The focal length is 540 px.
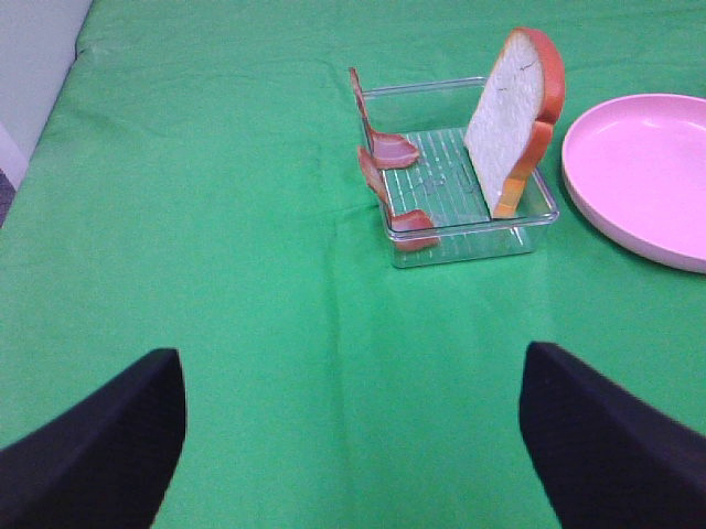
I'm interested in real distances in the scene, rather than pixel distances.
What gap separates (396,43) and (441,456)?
502 millimetres

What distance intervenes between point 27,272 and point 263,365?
22.5 centimetres

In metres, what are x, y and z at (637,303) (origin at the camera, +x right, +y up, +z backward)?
(0.217, -0.048, -0.417)

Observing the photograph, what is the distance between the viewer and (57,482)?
71mm

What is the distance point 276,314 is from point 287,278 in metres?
0.035

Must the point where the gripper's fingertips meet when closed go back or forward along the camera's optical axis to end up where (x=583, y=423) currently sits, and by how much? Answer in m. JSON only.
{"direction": "back", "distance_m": 0.026}

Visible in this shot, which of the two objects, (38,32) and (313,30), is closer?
(38,32)

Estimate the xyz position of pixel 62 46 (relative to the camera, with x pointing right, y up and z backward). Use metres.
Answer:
(-0.346, 0.232, -0.659)

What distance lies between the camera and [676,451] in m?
0.076

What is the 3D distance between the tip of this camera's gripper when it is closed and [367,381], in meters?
0.269

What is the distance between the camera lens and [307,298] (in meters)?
0.429

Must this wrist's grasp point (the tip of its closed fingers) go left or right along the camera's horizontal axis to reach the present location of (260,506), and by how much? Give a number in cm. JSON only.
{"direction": "left", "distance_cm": 5.4}

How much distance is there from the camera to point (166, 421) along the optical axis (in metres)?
0.108

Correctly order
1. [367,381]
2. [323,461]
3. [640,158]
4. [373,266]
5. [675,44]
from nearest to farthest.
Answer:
[323,461] → [367,381] → [373,266] → [640,158] → [675,44]

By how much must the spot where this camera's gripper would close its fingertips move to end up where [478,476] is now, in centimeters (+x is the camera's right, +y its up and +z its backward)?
(7.9, -11.4, -21.8)

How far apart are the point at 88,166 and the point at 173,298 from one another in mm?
199

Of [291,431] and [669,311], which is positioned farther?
[669,311]

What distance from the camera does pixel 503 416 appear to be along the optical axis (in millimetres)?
363

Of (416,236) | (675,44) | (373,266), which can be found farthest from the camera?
(675,44)

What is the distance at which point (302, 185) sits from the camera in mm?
514

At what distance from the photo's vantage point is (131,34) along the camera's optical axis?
2.320 feet

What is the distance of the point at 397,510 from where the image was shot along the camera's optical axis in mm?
328

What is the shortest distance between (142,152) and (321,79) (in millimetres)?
214

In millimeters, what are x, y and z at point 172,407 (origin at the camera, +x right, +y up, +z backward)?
(-36, -34, -112)

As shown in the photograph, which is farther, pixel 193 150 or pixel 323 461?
pixel 193 150

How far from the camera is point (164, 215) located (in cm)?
49.4

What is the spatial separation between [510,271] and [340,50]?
37.3cm
